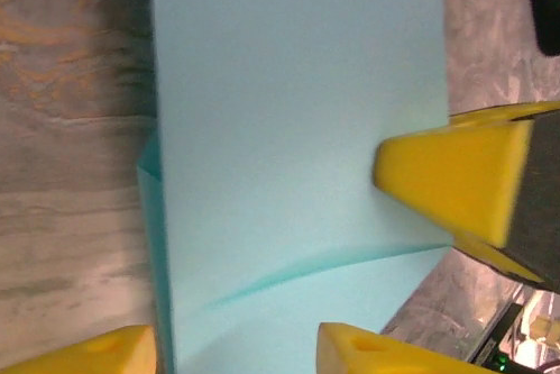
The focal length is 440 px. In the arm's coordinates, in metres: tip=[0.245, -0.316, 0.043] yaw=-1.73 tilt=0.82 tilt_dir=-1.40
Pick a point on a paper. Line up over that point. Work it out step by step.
Paper: at (301, 115)
Going straight down, the gripper lands at: (151, 301)
Gap right in the image ≈ 0.043 m
Gap up in the image ≈ 0.046 m
Image right, in the arm's axes = (cos(yaw), sin(yaw)) = (cos(-1.73), sin(-1.73)) = (-0.159, -0.987)
Image up, in the arm's axes = (-sin(yaw), cos(yaw)) = (0.987, -0.159)
Move = gap right × image right + gap up × image up = 0.043 × (-0.159, -0.987) + 0.046 × (0.987, -0.159) = (0.039, -0.050) m
New position = tip + move = (0.245, -0.316) + (0.039, -0.050) = (0.284, -0.366) m
Distance to move = √(0.039² + (-0.050)²) = 0.063 m
Lined up to begin with (within 0.02 m)? 0.063 ≥ 0.02, so no
